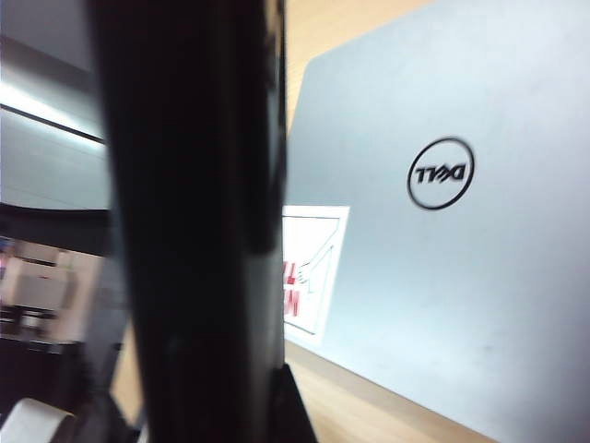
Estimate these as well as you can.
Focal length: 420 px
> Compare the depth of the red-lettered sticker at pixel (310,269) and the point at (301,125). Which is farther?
The point at (301,125).
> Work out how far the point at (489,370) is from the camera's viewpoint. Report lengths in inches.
6.8 in.
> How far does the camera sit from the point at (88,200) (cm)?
390.9 cm.
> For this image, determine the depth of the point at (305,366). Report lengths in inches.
11.7 in.
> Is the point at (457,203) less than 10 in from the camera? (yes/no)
Yes.
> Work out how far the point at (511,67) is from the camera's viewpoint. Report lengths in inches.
8.0 in.
